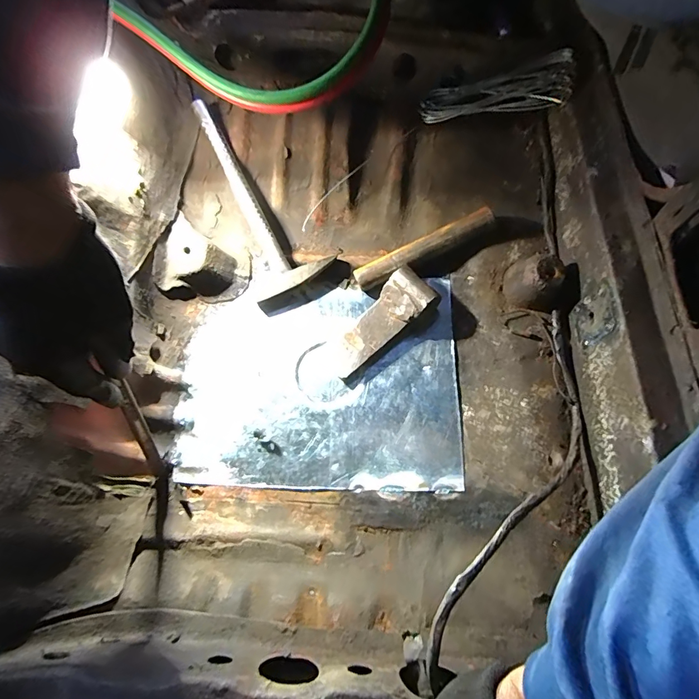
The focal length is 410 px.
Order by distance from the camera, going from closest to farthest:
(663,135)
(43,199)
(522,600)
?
(43,199) → (522,600) → (663,135)

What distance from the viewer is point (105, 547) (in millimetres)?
374

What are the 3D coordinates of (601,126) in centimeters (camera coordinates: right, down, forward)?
(30.1, -26.6, 48.5)

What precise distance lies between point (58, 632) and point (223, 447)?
0.200 m

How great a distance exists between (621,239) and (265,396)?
427 mm

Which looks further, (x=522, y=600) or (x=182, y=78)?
(x=182, y=78)

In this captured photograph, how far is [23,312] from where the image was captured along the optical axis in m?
0.254

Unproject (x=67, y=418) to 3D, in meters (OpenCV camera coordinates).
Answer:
(-0.247, 0.061, 0.356)

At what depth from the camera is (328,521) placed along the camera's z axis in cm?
42.9

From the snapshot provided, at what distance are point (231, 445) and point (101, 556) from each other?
0.152 m

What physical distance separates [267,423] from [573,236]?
42.3 centimetres

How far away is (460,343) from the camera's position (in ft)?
1.666

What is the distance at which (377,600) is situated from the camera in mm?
380

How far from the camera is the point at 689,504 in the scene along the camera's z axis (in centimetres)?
18.9

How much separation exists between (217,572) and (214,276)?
0.336m

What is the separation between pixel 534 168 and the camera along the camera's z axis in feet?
1.842

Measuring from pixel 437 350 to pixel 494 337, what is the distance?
68mm

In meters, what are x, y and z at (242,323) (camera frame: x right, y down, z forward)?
(-0.137, -0.033, 0.517)

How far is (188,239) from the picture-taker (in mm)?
512

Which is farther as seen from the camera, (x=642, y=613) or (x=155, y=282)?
(x=155, y=282)

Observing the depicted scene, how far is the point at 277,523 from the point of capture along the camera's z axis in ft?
1.396

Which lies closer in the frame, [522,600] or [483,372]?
[522,600]

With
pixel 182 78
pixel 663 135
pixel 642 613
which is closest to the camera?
pixel 642 613
